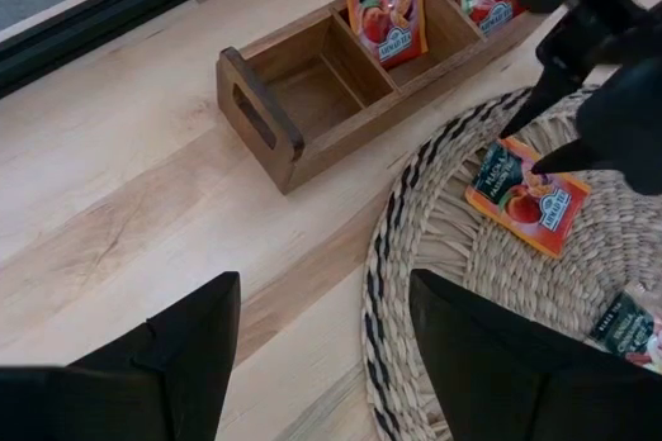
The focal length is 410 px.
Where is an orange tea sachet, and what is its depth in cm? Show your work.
Location: (532, 202)
Edge pixels: (482, 164), (571, 222)
Apparent size = √((571 - 482)² + (222 - 164)²) = 106 px
Physical size ≈ 7.1 cm
Depth = focal length · physical size / apparent size = 410 · 7.1 / 106 = 27.5 cm
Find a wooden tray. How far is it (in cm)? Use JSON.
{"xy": [311, 99], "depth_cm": 28.0}
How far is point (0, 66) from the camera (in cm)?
24.8
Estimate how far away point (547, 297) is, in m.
0.27
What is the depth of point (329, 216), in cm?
26.7
